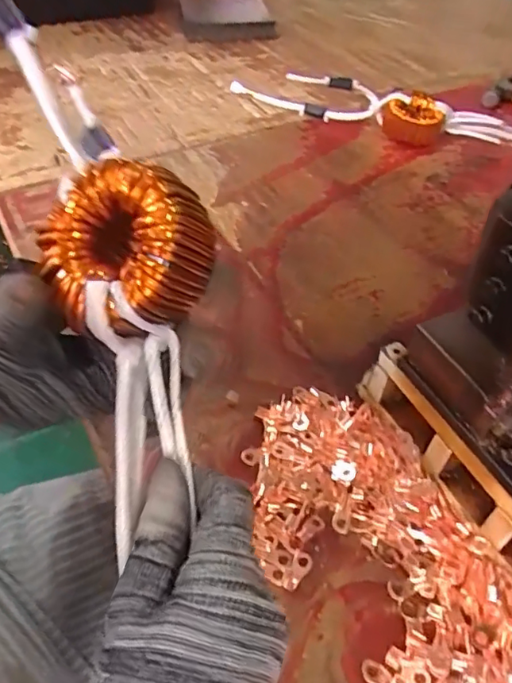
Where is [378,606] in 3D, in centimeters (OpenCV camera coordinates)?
(7.4, 15.9, 34.3)

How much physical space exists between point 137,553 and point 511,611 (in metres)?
0.240

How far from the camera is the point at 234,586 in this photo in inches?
7.94

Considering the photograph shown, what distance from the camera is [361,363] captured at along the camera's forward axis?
0.457 metres

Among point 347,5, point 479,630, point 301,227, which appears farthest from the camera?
point 347,5

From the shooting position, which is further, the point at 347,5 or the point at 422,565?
the point at 347,5

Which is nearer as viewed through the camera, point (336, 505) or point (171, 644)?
point (171, 644)

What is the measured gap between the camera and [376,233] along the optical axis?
0.596m

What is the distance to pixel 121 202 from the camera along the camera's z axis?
0.776ft

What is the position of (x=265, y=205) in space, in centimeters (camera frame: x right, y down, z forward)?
(1.1, -15.5, 60.8)

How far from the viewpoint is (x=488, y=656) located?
323 millimetres

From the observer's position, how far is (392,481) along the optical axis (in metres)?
0.391

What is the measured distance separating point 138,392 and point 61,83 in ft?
2.279

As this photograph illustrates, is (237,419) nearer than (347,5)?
Yes

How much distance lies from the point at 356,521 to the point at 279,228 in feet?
1.069

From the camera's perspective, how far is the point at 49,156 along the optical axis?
0.659 metres

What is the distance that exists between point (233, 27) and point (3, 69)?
41.6cm

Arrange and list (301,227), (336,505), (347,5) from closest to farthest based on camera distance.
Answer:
(336,505) < (301,227) < (347,5)

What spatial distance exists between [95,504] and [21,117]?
53.0 cm

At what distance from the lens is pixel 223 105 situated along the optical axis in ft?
2.524

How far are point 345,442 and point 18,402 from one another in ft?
0.744

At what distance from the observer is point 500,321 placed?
290 millimetres

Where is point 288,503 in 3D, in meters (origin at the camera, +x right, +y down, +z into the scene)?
(0.022, 0.109, 0.376)
